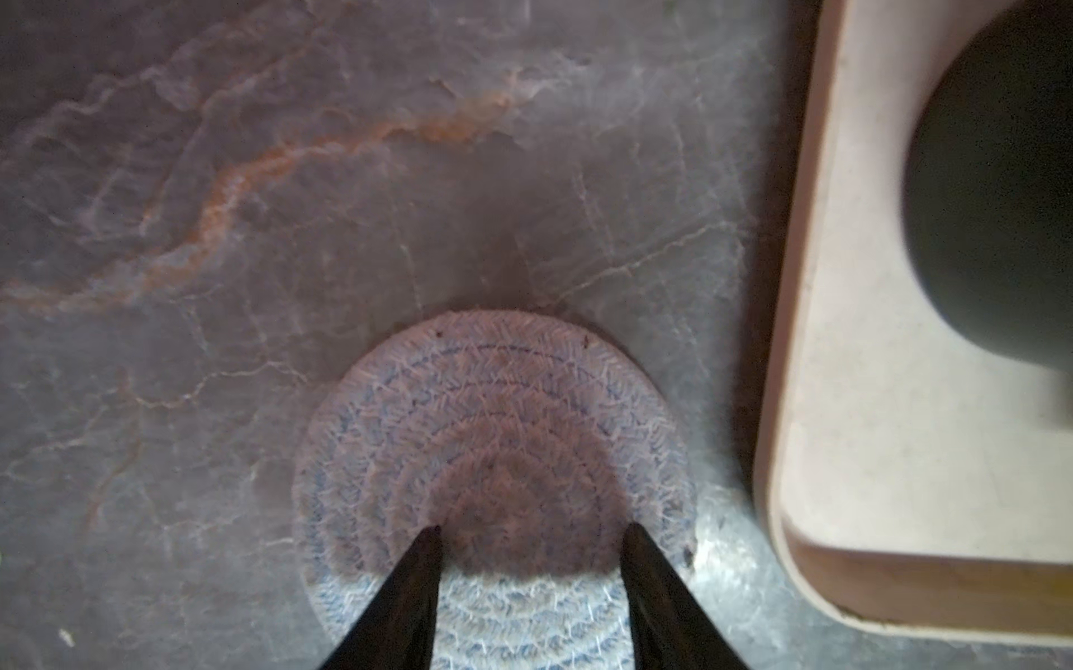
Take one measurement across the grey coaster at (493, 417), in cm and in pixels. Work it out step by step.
True span ~ 10.3 cm
Edge pixels: (292, 489), (693, 489)
Span in the image = 693 - 292 = 401 px
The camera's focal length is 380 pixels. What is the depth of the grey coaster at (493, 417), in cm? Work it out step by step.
Distance from the camera = focal length * true span / span in the image = 380 * 10.3 / 401 = 9.8 cm
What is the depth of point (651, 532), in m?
0.10
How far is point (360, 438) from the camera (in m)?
0.09
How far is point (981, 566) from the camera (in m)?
0.10
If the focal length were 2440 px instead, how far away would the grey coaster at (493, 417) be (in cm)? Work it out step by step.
Distance from the camera = focal length * true span / span in the image = 2440 * 10.3 / 401 = 62.7 cm
